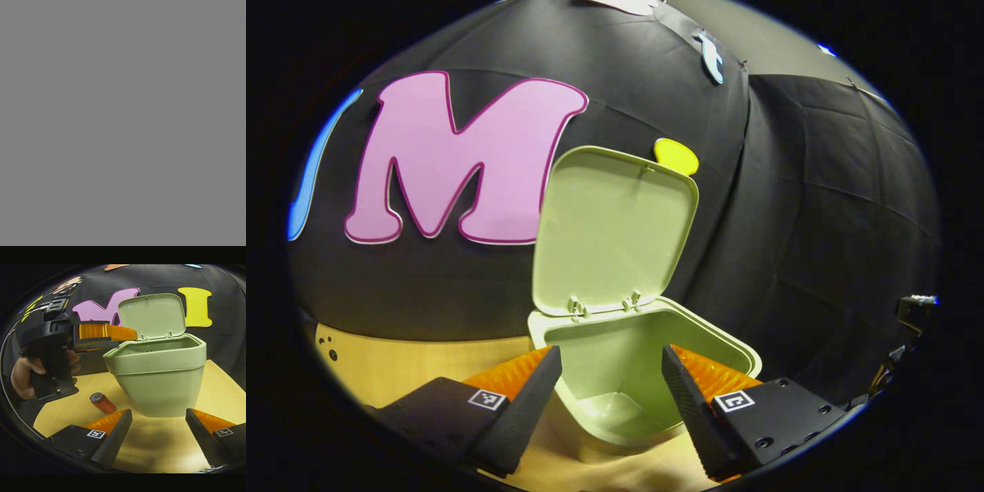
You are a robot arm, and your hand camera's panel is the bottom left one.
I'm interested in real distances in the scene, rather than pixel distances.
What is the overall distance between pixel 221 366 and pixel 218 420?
73.2 centimetres

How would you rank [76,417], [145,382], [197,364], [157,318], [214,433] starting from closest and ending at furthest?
[214,433], [197,364], [145,382], [157,318], [76,417]

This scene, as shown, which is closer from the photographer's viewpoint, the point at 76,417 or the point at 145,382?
the point at 145,382

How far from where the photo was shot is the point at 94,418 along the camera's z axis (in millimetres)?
396

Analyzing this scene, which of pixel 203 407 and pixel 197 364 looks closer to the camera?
pixel 197 364

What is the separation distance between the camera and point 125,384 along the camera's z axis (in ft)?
0.74

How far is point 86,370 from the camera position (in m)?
0.81

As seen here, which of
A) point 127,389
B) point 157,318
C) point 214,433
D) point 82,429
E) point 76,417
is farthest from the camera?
point 76,417

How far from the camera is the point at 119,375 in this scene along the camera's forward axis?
21.5cm

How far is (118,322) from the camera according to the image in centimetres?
47.5

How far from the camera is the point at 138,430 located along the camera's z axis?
0.28 meters

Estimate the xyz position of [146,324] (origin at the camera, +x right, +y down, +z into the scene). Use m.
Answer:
(0.066, -0.169, 0.307)

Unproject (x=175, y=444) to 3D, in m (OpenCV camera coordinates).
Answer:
(0.123, 0.243, 0.181)

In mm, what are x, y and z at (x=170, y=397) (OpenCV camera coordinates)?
(106, 74, 211)

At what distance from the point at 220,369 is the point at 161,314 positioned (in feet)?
1.59

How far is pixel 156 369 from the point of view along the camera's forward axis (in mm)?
176

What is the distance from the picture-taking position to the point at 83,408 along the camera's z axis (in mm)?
478

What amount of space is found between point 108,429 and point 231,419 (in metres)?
0.37

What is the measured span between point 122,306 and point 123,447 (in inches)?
19.91

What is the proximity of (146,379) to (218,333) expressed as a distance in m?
0.55

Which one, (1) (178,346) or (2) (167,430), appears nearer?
(2) (167,430)

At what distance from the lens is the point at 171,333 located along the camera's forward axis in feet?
0.97

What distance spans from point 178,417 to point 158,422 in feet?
0.23
